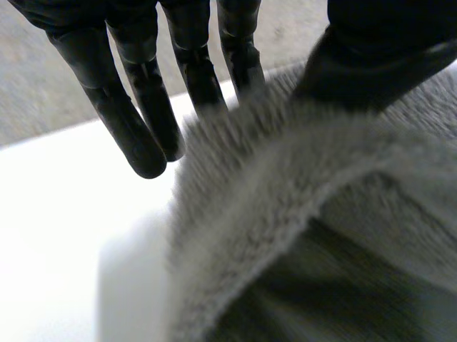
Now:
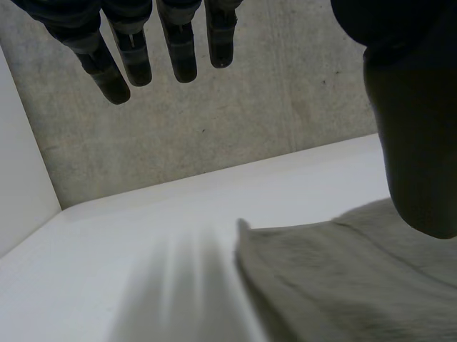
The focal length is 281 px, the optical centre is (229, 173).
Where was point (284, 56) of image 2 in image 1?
out of view
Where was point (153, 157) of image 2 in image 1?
[21, 102]
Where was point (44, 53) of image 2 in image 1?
out of view
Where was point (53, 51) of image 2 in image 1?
out of view
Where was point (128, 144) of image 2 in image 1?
out of view
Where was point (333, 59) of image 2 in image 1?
out of view
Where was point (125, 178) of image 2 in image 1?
out of view
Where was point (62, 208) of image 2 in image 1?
out of view
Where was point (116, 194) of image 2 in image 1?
out of view
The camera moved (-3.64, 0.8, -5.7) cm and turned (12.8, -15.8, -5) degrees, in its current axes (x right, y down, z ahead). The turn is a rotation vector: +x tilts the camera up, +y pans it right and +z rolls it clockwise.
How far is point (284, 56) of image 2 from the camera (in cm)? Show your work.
In image 1: out of view, so can't triangulate
Depth by eye ≈ 64.3 cm
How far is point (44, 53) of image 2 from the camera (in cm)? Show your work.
In image 1: out of view, so can't triangulate
Depth by eye ≈ 57.2 cm
